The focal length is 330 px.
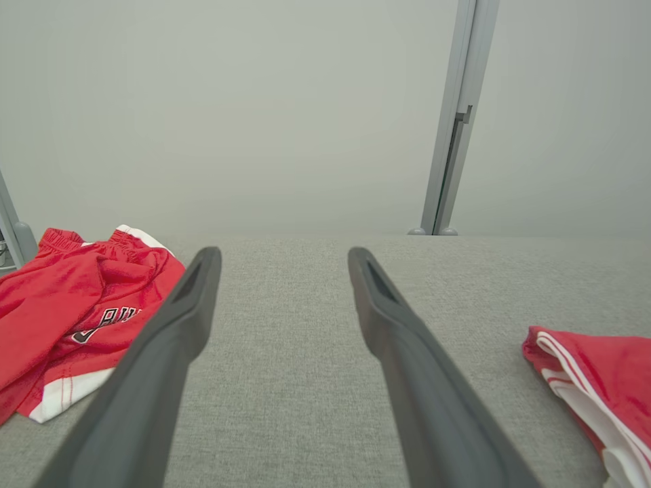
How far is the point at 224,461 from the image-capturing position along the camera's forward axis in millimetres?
188

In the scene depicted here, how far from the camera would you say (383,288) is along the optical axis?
89mm

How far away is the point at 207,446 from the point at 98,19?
73.8 cm

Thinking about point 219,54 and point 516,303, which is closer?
point 516,303

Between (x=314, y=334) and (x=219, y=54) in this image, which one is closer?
(x=314, y=334)

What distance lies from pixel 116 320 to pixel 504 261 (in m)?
0.41

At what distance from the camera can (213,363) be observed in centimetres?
24.6

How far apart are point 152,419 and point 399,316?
0.181ft

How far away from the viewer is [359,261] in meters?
0.10

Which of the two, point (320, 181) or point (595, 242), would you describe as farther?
point (320, 181)

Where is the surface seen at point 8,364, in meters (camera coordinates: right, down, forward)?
(-0.220, 0.085, 0.206)

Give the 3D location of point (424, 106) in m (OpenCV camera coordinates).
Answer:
(0.191, -0.266, 0.646)

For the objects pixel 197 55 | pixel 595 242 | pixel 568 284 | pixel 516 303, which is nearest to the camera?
pixel 516 303

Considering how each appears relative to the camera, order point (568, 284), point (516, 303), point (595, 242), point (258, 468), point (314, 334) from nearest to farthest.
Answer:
point (258, 468) → point (314, 334) → point (516, 303) → point (568, 284) → point (595, 242)

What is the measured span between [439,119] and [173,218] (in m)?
0.61

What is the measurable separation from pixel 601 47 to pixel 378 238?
57.1 cm

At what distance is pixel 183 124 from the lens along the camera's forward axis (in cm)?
65.0

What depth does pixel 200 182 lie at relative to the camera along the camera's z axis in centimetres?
71.0

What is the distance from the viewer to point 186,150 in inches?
26.61

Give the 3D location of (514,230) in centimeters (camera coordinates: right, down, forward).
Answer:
(42.0, -2.9, 77.0)

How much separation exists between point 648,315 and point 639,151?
57.5 cm

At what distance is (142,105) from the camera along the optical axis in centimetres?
63.0

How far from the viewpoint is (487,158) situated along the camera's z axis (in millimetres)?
703
